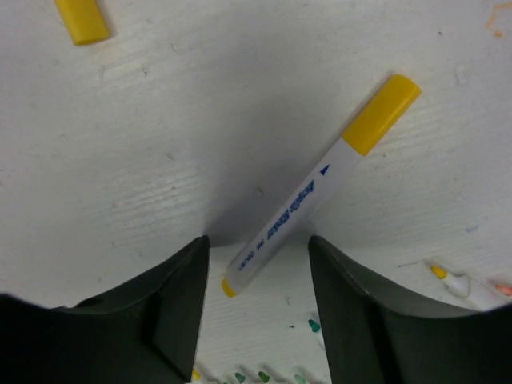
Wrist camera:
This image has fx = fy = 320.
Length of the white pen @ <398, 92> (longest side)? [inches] around 5.1 in
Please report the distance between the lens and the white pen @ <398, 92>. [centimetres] around 11.4 cm
